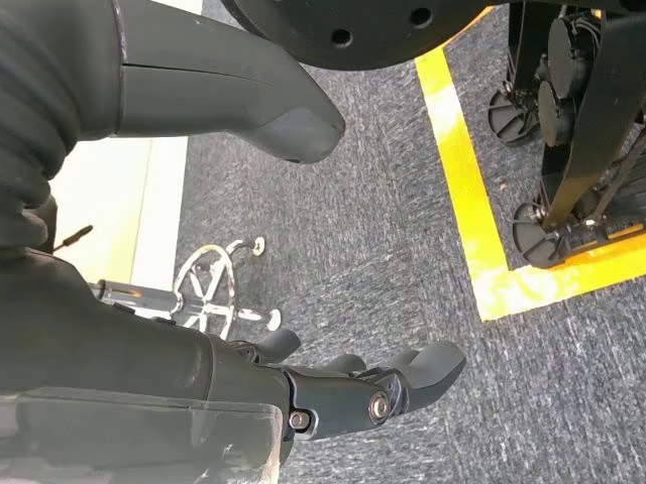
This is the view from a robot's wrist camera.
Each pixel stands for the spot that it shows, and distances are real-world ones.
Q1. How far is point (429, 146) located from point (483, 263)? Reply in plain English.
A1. Roughly 0.251 metres.

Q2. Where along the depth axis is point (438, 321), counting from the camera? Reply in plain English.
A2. Roughly 0.682 metres.

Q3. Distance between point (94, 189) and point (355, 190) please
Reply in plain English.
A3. 1.053 metres or so.

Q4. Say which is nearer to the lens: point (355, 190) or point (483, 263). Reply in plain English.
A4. Point (483, 263), it seems.

